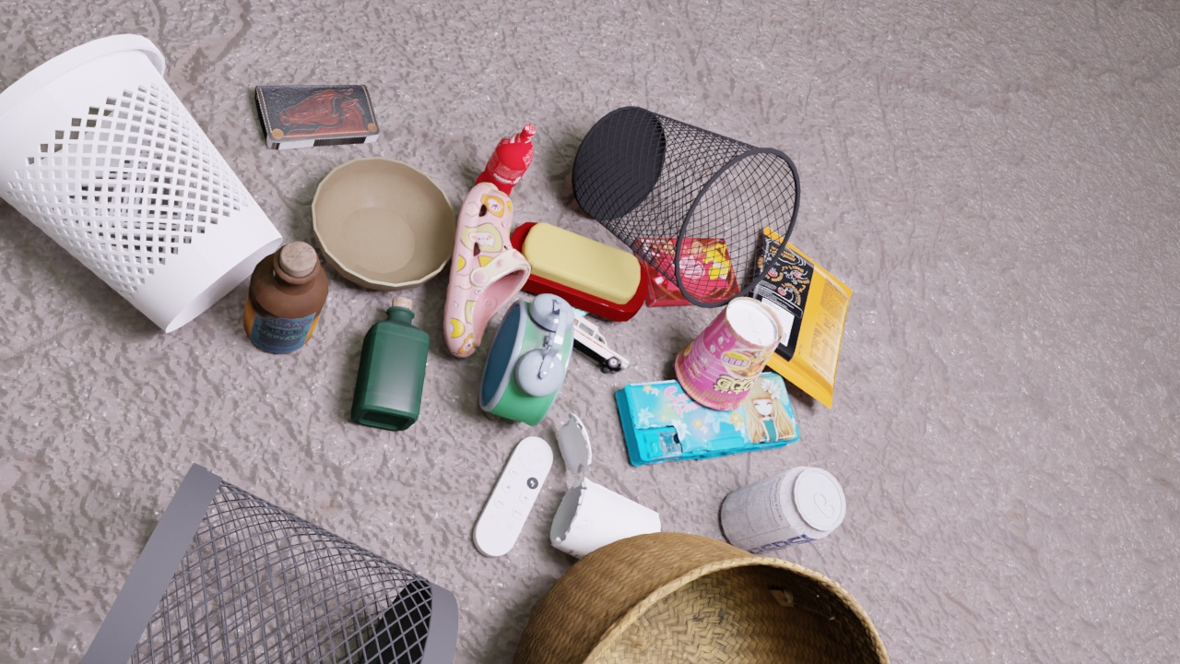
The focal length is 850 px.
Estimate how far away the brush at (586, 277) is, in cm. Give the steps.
Edges: (511, 241), (646, 290)
Physical size across the line of sight ≈ 16.8 cm
Apparent size = √((646 - 511)² + (290 - 241)²) = 144 px
Distance from the camera = focal length · physical size / apparent size = 850 · 16.8 / 144 = 99.2 cm
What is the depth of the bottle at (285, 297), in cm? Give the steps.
Edges: (287, 242), (287, 353)
Physical size across the line of sight ≈ 10.3 cm
Apparent size = 353 - 242 = 111 px
Distance from the camera = focal length · physical size / apparent size = 850 · 10.3 / 111 = 78.9 cm
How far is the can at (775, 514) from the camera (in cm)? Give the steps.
Edges: (719, 524), (844, 493)
Physical size across the line of sight ≈ 14.2 cm
Apparent size = √((844 - 719)² + (524 - 493)²) = 129 px
Distance from the camera = focal length · physical size / apparent size = 850 · 14.2 / 129 = 93.6 cm
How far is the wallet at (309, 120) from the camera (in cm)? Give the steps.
Edges: (259, 117), (376, 117)
Physical size across the line of sight ≈ 13.0 cm
Apparent size = 376 - 259 = 117 px
Distance from the camera = focal length · physical size / apparent size = 850 · 13.0 / 117 = 94.4 cm
